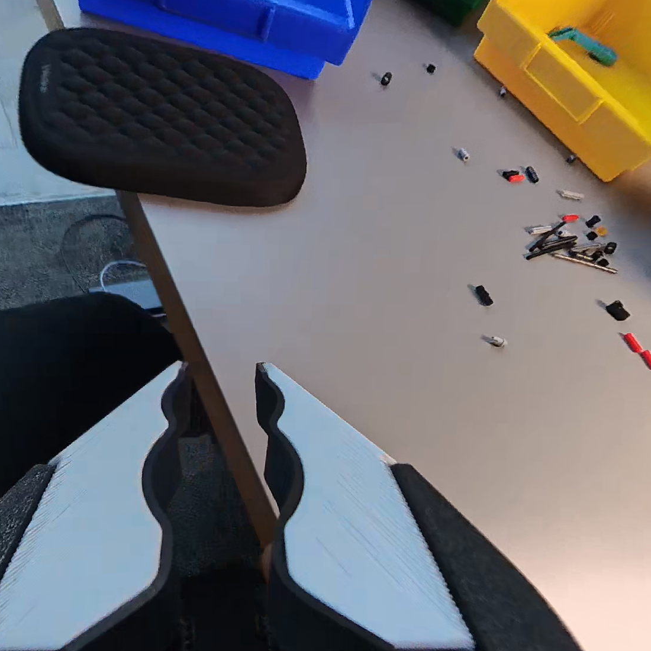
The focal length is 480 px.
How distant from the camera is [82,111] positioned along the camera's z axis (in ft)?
0.939

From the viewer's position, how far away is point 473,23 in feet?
2.086

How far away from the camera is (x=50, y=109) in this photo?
10.93 inches

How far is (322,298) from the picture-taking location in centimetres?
31.3

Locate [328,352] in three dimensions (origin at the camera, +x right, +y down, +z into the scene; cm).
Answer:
(-0.3, 2.0, 29.1)

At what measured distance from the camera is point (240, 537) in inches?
33.26

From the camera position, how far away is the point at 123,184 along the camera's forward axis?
28.8cm

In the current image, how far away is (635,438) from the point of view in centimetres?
36.7

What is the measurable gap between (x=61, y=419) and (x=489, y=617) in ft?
1.077

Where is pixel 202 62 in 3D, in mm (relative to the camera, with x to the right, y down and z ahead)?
(-92, -175, 359)

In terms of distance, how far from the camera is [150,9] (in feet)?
1.192

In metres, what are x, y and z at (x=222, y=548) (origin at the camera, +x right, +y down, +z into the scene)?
(-0.200, 0.426, 0.820)

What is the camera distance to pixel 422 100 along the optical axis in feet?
1.644
